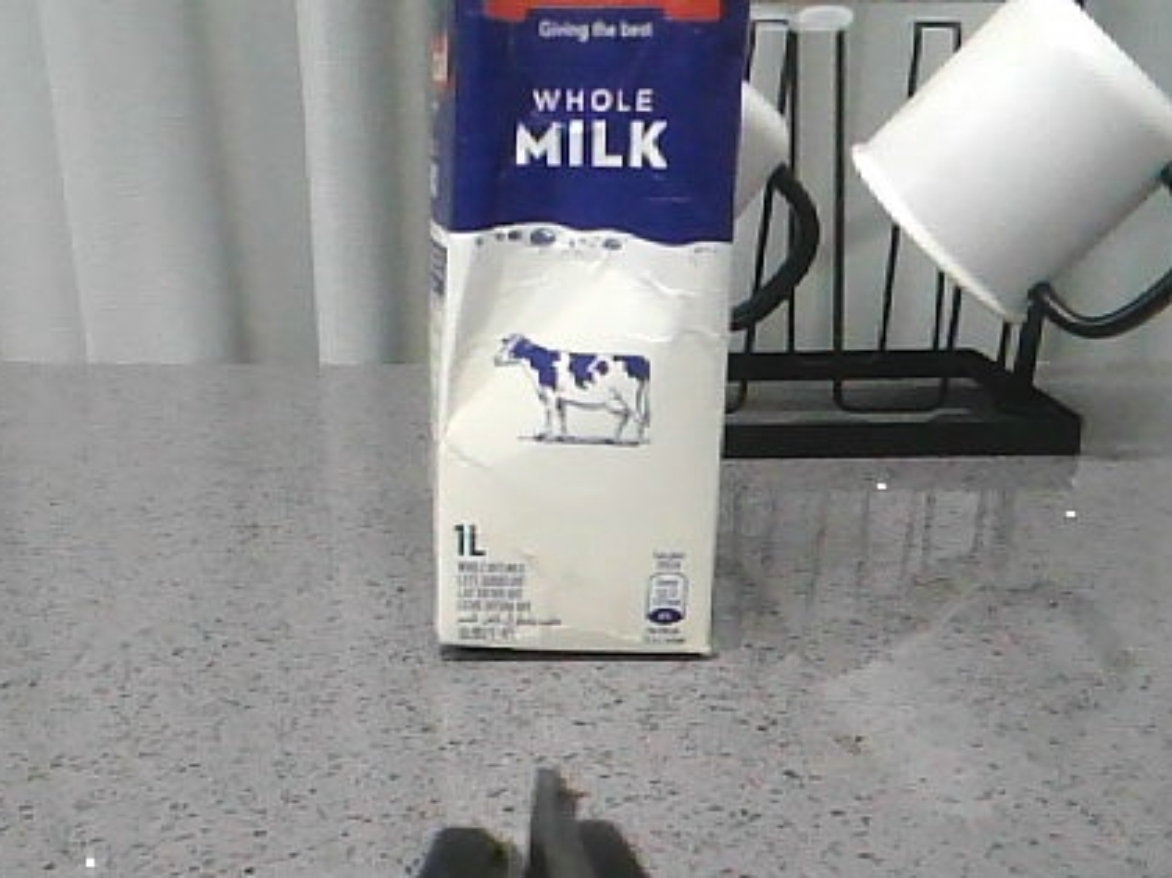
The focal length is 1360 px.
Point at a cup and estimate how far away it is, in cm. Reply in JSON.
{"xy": [1037, 137], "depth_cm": 46.9}
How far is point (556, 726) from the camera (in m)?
0.34
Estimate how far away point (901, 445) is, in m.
0.55
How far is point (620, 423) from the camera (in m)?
0.34
